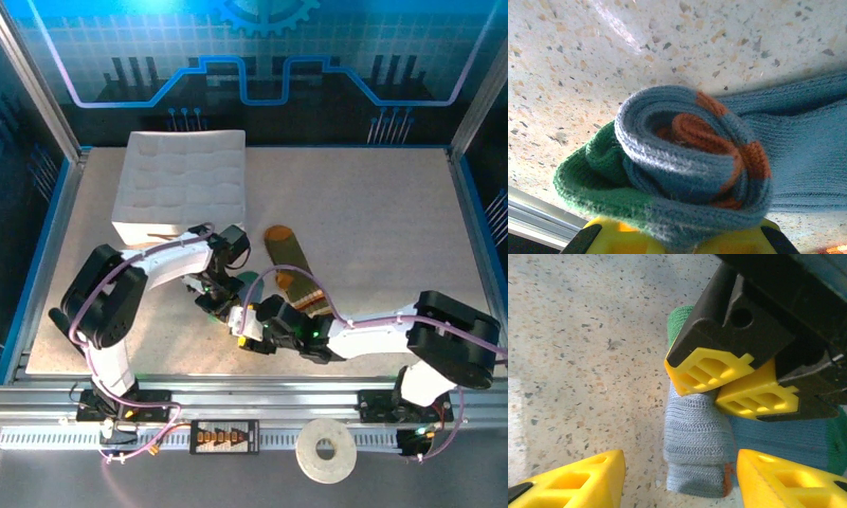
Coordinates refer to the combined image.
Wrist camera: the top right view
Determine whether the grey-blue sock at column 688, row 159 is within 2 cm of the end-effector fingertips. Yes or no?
No
